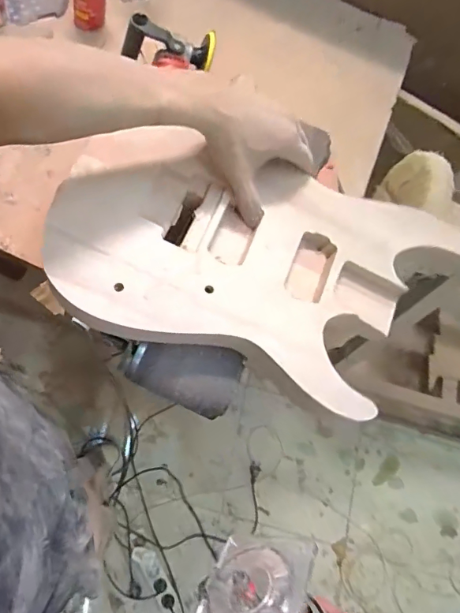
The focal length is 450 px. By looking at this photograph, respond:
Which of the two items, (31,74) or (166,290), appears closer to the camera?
(31,74)

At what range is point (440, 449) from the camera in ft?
5.444

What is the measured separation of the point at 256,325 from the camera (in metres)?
0.447

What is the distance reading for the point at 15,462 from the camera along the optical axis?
0.346 meters

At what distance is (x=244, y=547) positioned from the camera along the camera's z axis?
370 millimetres

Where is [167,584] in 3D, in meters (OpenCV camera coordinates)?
(-0.184, 0.769, 1.219)

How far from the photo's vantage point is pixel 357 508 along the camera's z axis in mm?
1498

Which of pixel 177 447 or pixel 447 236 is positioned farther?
pixel 177 447

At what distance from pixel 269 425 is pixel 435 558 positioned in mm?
588

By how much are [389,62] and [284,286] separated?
899 mm

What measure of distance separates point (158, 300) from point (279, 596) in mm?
255

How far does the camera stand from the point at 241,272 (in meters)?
0.466

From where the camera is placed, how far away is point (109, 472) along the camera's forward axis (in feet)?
4.181

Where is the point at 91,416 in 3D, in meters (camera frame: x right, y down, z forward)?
(-0.433, 0.337, 1.309)

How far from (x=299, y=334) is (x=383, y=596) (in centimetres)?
122.4

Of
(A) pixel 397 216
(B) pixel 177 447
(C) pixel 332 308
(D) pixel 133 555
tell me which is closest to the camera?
(C) pixel 332 308

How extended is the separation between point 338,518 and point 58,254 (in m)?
1.346

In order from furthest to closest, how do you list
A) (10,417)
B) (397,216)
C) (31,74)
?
1. (397,216)
2. (10,417)
3. (31,74)

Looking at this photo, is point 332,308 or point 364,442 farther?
point 364,442

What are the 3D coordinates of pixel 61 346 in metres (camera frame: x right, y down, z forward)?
(-0.534, 0.126, 1.312)

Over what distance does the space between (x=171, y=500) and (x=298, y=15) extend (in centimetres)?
132.6

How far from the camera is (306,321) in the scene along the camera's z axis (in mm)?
467

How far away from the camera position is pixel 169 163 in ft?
1.580
